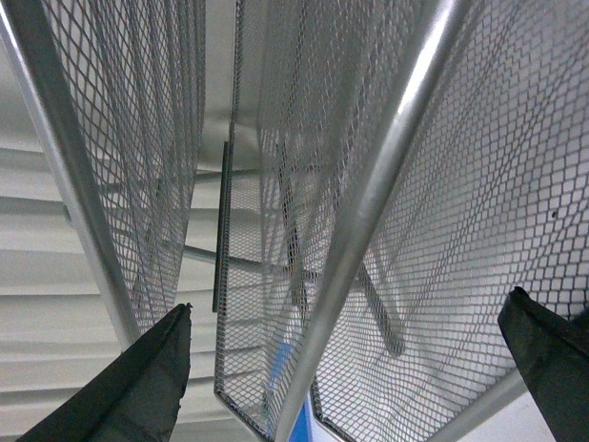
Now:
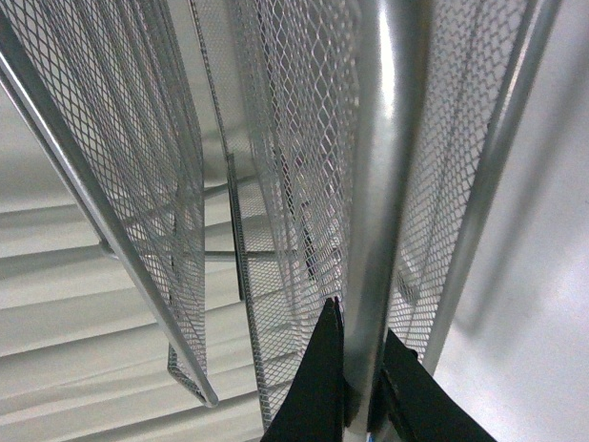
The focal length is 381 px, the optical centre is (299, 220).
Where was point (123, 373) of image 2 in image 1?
[58, 335]
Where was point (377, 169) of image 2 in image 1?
moved
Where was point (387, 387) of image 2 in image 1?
on the gripper
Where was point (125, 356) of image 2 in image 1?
[65, 318]
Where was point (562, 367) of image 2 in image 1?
out of view
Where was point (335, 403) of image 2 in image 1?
on the gripper
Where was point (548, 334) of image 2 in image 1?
out of view
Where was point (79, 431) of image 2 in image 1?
out of view
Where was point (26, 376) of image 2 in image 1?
out of view
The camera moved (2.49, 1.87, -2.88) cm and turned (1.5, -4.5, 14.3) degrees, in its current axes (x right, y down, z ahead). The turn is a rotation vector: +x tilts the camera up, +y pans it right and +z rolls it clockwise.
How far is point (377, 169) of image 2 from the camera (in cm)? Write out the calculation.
Match in image 1: it moved, so can't triangulate
Estimated depth ≈ 6.0 cm
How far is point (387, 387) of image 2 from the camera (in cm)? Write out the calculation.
Match in image 1: it moves with the camera, so can't triangulate
Estimated depth ≈ 7.1 cm
